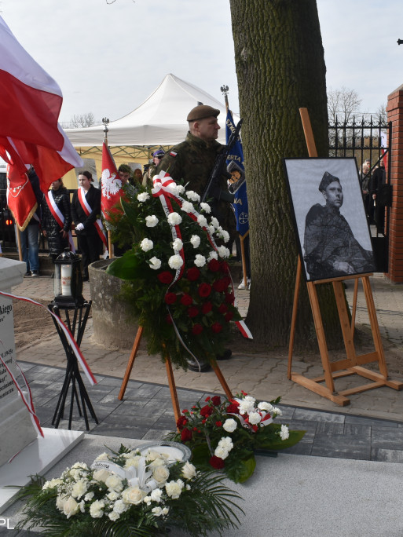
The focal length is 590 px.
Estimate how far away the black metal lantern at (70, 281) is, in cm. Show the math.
Endpoints: (67, 250), (69, 305)
Actual size: about 37.2 cm
Size in pixels = sqrt((69 - 67)^2 + (305 - 250)^2) = 55 px
Depth = focal length * actual size / size in pixels = 590 * 37.2 / 55 = 399.1 cm
